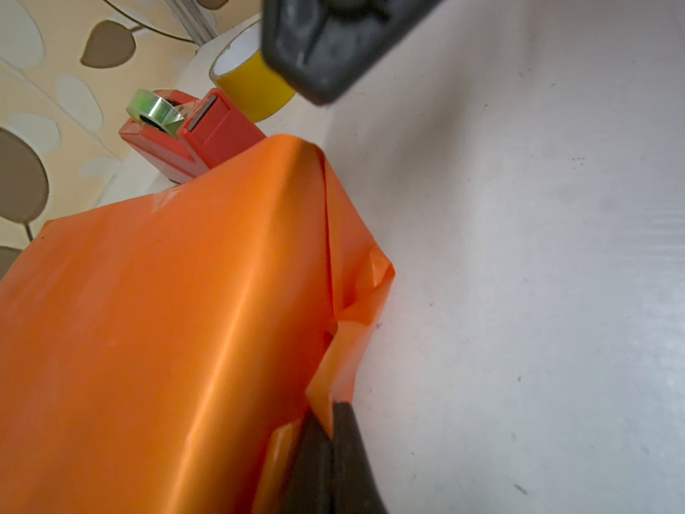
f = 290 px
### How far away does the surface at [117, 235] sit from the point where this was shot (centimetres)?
It's roughly 13.7 cm from the lens.

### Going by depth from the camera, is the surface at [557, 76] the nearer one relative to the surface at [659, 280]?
No

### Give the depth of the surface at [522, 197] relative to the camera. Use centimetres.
About 14.2 cm from the camera.

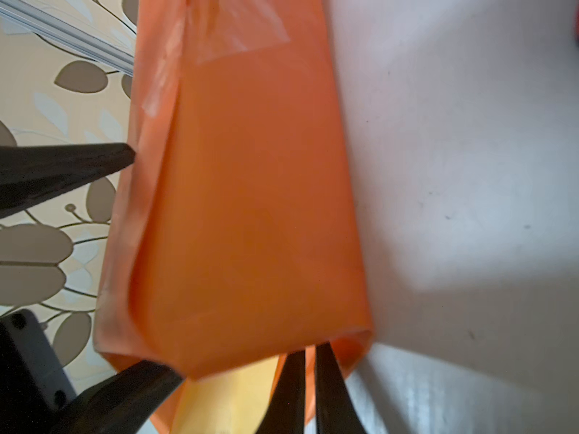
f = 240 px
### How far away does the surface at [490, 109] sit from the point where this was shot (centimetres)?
It's roughly 6.6 cm from the lens.

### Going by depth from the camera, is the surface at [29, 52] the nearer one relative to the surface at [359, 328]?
No

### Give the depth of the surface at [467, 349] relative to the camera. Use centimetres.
About 6.6 cm from the camera.

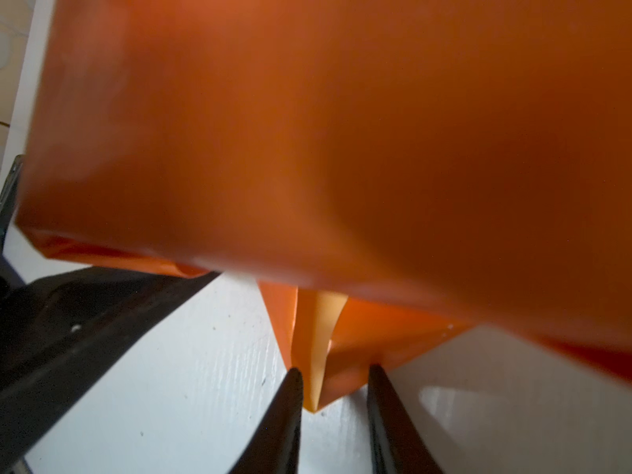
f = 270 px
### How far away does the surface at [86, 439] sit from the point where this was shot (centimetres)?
It's roughly 20.9 cm from the lens.

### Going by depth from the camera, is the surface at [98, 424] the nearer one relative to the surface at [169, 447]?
No

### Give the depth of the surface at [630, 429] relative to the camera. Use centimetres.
About 6.1 cm from the camera.

